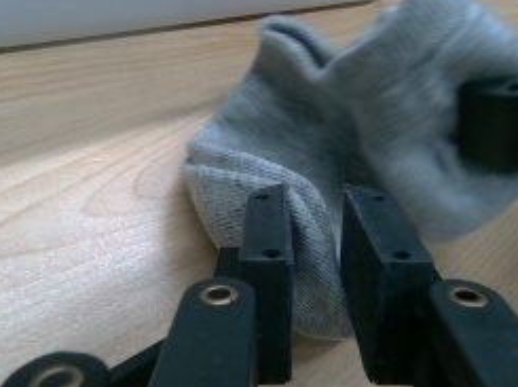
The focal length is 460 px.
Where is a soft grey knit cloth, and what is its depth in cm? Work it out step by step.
Position in the image: (335, 119)
Edge pixels: (269, 19), (446, 238)
Size in the image = √((446 - 269)² + (238 - 19)²) = 282 px
True size ≈ 7.0 cm
Depth = focal length × true size / size in the image = 460 × 7.0 / 282 = 11.4 cm
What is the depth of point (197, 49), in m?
0.19
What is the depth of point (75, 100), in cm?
14.7
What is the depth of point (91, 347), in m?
0.11
